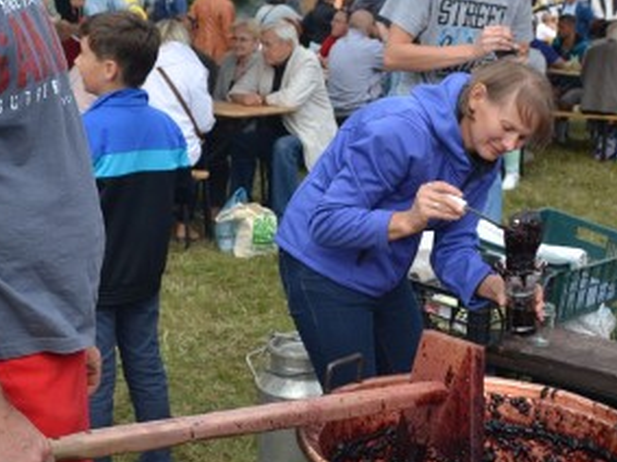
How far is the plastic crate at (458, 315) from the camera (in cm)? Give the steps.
Opposite edges: (417, 300), (505, 329)
Real span ≈ 32.2 cm
Apparent span = √((505 - 417)² + (329 - 300)²) = 93 px
Focal length ≈ 1060 px
Depth = focal length · real span / apparent span = 1060 · 32.2 / 93 = 367.0 cm
